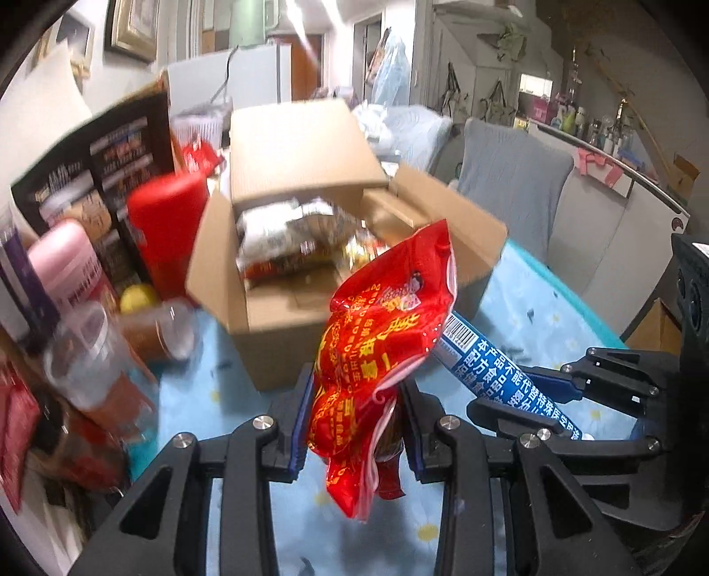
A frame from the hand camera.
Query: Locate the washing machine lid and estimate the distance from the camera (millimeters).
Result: washing machine lid not visible
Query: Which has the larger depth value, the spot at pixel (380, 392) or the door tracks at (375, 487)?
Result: not in frame
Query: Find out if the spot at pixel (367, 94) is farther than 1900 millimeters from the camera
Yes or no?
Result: yes
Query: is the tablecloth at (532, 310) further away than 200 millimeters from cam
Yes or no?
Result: yes
